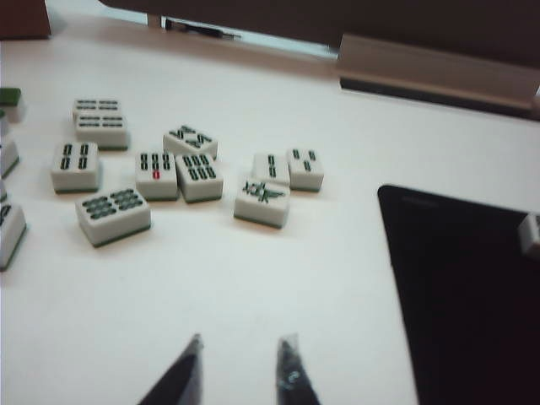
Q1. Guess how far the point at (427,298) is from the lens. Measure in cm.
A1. Its depth is about 29.6 cm.

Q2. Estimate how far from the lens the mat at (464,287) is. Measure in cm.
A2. 31.2 cm from the camera.

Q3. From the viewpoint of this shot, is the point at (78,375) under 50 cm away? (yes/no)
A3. yes

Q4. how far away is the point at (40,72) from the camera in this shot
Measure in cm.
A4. 47.6 cm from the camera.

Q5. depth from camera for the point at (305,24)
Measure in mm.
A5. Roughly 664 mm.

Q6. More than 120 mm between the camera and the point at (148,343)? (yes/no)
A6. yes

